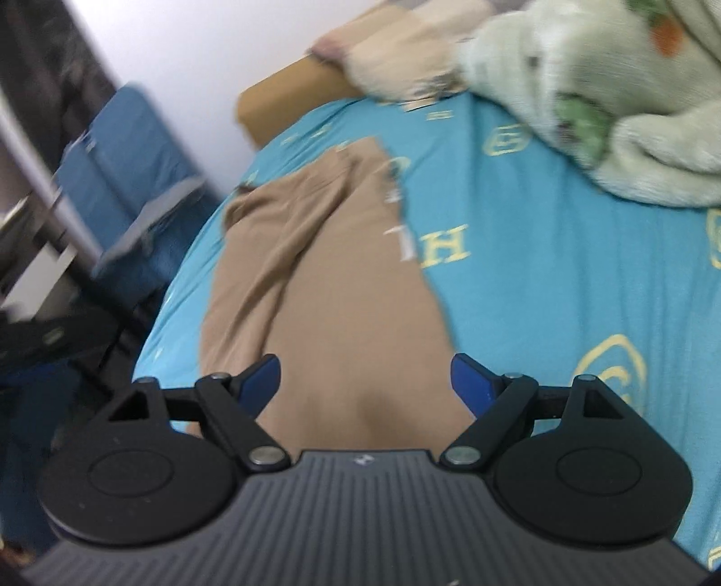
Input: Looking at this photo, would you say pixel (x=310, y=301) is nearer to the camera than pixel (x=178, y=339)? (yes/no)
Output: Yes
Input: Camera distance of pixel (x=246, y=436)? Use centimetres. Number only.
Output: 6.3
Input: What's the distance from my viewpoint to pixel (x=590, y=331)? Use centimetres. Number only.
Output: 18.7
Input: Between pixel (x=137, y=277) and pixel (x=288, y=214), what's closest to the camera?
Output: pixel (x=288, y=214)
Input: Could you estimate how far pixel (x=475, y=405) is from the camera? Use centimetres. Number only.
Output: 11.1
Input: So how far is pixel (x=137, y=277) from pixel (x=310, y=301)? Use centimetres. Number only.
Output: 95.9
